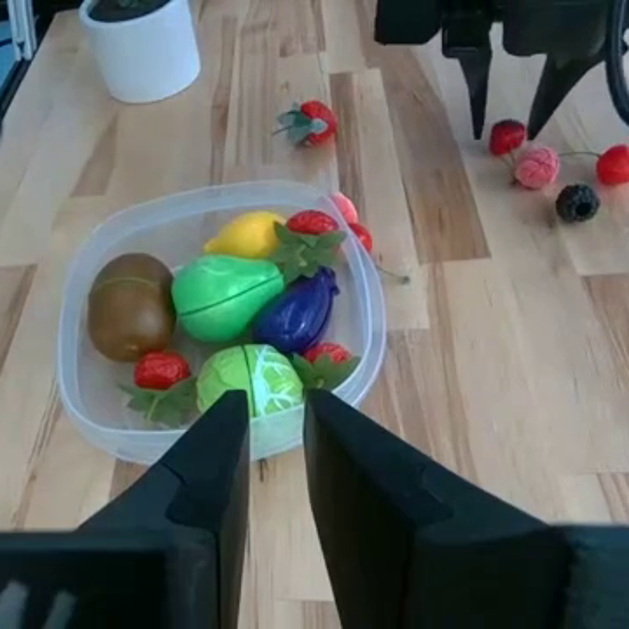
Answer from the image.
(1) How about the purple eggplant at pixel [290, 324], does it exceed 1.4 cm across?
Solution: yes
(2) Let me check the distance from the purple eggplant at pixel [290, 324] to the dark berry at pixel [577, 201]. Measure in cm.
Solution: about 20.1 cm
